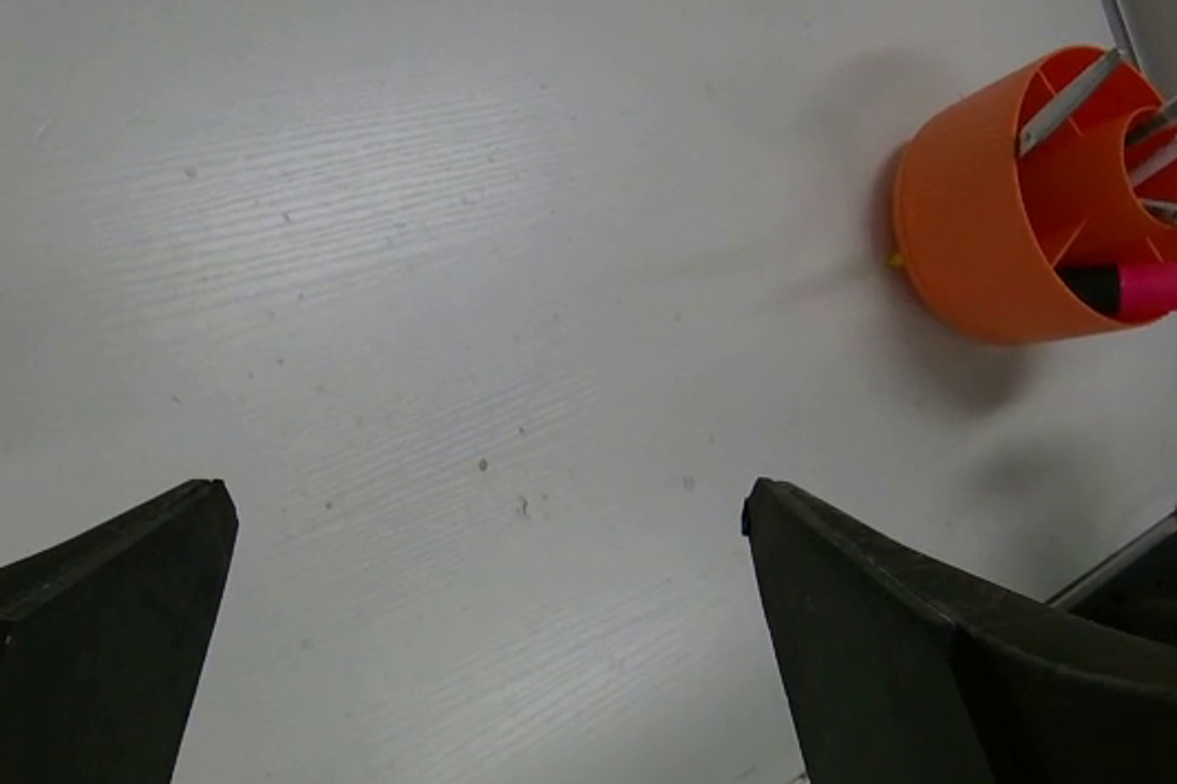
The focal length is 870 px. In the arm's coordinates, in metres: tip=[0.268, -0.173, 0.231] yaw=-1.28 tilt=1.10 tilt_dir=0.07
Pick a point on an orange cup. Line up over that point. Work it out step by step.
Orange cup: pixel (990, 219)
Where the gripper would land: (298, 527)
Error right in the image: about 0.320 m
Error up in the image: about 0.148 m
Image right, in the arm's axes = (cos(yaw), sin(yaw)) = (cos(-1.28), sin(-1.28)) = (0.287, -0.958)
Image up, in the arm's axes = (-sin(yaw), cos(yaw)) = (0.958, 0.287)
Move = error right * image right + error up * image up = 0.320 * (0.287, -0.958) + 0.148 * (0.958, 0.287) = (0.234, -0.264) m
New position = tip + move = (0.268, -0.173) + (0.234, -0.264) = (0.502, -0.437) m
Distance to move = sqrt(0.234^2 + (-0.264)^2) = 0.353 m
Already lined up (within 0.02 m)? 0.353 >= 0.02, so no
